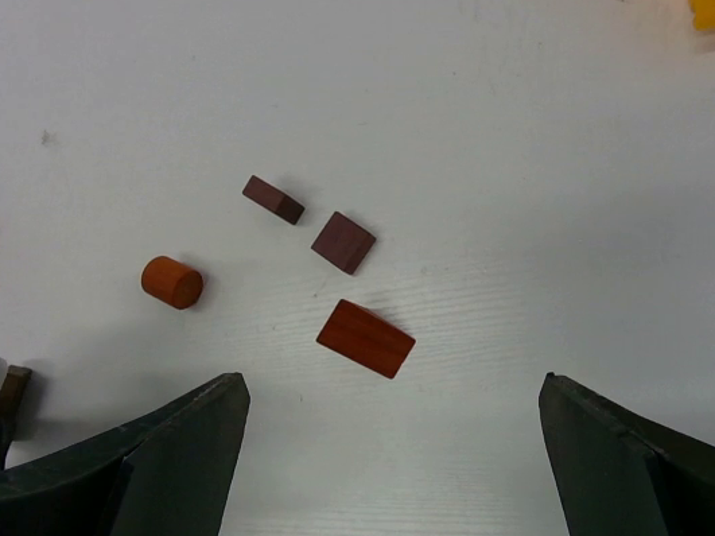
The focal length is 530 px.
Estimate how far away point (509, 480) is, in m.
0.309
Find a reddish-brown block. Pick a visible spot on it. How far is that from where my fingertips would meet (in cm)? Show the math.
Where the fingertips would meet: at (390, 386), depth ≈ 14.9 cm
Reddish-brown block: at (354, 333), depth ≈ 31.2 cm
Forward = object depth - fingertip depth = 31.2 - 14.9 = 16.3 cm
Right of the fingertips ≈ -2.1 cm
Down from the fingertips ≈ -0.8 cm
Straight-line distance = √(forward² + right² + down²) = √(16.3² + (-2.1)² + (-0.8)²) = 16.5 cm
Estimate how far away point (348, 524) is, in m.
0.330
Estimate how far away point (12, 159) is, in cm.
43.3
